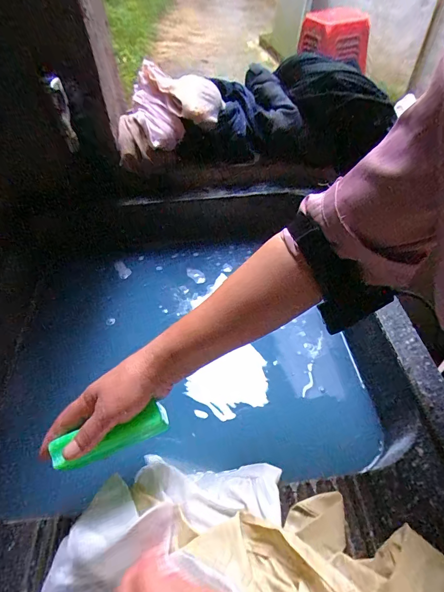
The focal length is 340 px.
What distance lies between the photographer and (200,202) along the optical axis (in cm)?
62.1

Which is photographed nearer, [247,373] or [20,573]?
[20,573]

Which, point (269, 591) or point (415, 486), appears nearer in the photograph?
point (269, 591)

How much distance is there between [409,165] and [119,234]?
501 mm

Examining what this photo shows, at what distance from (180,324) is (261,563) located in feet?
0.722

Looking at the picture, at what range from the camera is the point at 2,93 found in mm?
351

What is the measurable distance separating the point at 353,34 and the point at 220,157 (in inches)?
84.59

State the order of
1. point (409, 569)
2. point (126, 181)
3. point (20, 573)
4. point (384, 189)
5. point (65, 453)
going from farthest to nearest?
point (126, 181) → point (20, 573) → point (65, 453) → point (409, 569) → point (384, 189)

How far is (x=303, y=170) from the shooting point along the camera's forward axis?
0.609m

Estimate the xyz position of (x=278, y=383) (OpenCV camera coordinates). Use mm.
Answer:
(84, 129, 500)

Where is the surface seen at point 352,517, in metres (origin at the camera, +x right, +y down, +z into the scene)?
(0.123, 0.208, 0.320)

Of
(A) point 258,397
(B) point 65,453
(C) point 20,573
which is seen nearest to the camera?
(B) point 65,453

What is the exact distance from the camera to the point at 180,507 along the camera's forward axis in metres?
0.338

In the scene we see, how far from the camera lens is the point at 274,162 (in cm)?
60.5

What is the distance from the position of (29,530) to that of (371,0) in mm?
2960

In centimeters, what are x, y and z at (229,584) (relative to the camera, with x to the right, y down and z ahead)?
(0.6, 23.5, 27.7)

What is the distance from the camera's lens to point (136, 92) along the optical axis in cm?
60.3

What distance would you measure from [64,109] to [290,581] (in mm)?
554

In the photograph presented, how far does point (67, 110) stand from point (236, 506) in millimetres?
497

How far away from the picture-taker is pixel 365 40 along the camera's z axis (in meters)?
2.048

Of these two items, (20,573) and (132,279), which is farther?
(132,279)

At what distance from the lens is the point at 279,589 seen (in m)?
0.275

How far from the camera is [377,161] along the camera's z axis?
0.788 ft
